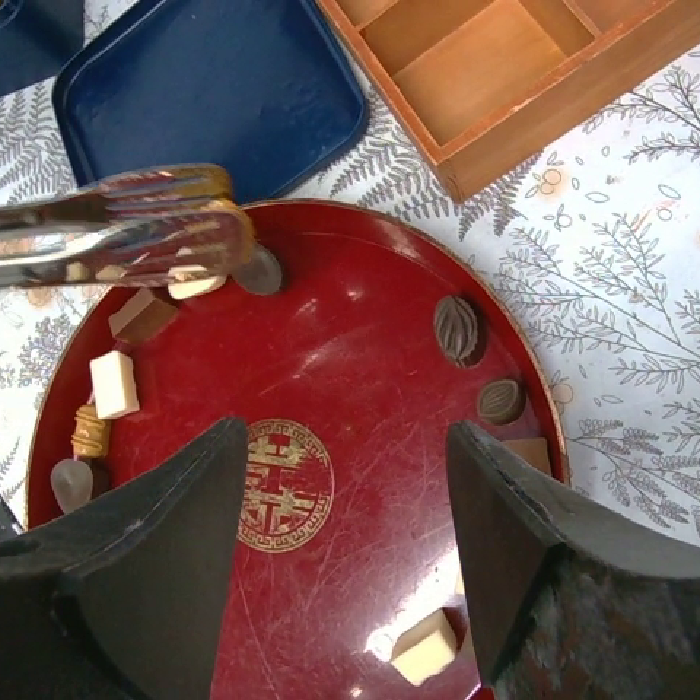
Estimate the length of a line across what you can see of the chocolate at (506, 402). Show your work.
Actual size: about 2.1 cm
Edge pixels: (477, 402), (524, 402)
Apparent size = 524 - 477 = 47 px
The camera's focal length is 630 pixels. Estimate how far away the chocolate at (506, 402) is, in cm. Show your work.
Distance = focal length * actual size / apparent size = 630 * 2.1 / 47 = 28.1 cm
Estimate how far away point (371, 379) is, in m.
0.328
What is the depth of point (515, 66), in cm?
32.7
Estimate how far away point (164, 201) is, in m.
0.239
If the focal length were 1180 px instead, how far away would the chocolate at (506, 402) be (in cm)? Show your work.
Distance = focal length * actual size / apparent size = 1180 * 2.1 / 47 = 52.7 cm
